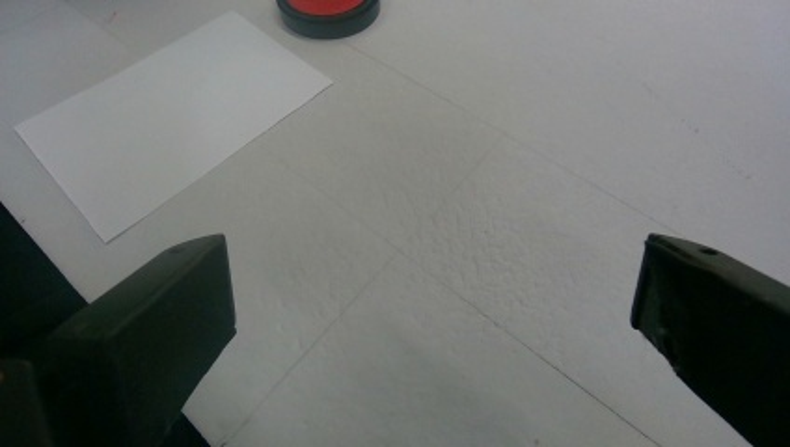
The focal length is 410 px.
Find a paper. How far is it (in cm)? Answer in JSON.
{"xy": [168, 112], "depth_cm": 23.2}
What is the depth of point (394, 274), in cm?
18.5
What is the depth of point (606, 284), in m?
0.18
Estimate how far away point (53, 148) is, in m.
0.22
